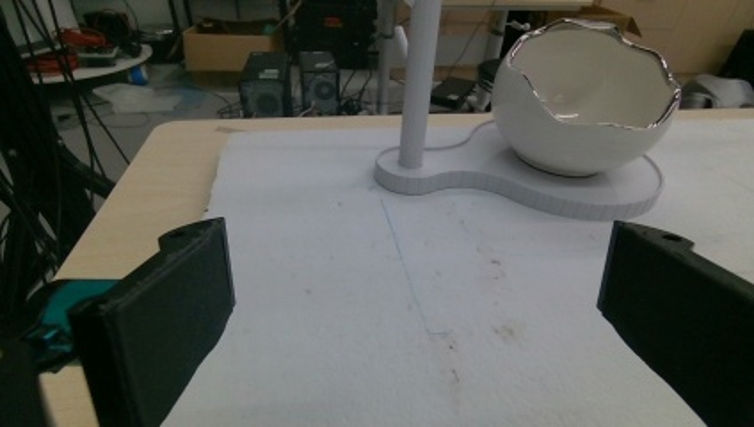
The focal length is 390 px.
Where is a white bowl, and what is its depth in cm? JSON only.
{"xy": [587, 89], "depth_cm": 35.6}
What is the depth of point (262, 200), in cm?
29.6
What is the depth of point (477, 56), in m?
1.965
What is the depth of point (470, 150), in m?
0.350
